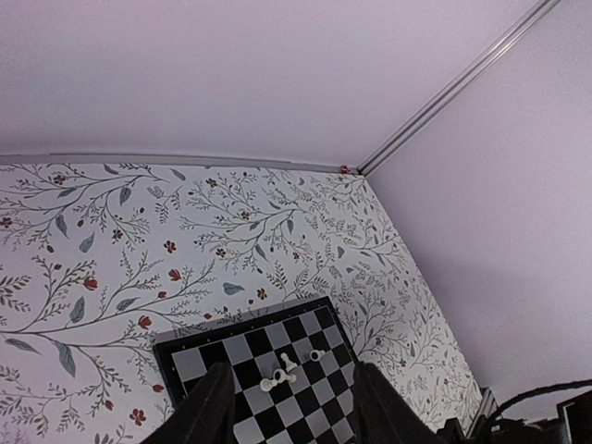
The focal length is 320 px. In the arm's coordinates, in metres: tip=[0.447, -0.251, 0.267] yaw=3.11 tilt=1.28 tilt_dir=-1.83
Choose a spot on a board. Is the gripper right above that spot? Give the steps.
Board: pixel (281, 396)
Going straight down, the gripper lands at: (139, 414)
Error right in the picture ≈ 0.159 m
Error up in the picture ≈ 0.049 m
Picture right, in the arm's axes = (cos(yaw), sin(yaw)) = (cos(3.11), sin(3.11)) = (-1.000, 0.032)
Picture up, in the arm's axes = (-sin(yaw), cos(yaw)) = (-0.032, -1.000)
Move = error right × picture right + error up × picture up = 0.159 × (-1.000, 0.032) + 0.049 × (-0.032, -1.000) = (-0.161, -0.044) m
New position = tip + move = (0.447, -0.251) + (-0.161, -0.044) = (0.286, -0.295) m
Length of the move = √((-0.161)² + (-0.044)²) = 0.167 m
Lined up (within 0.02 m)? 0.167 ≥ 0.02, so no
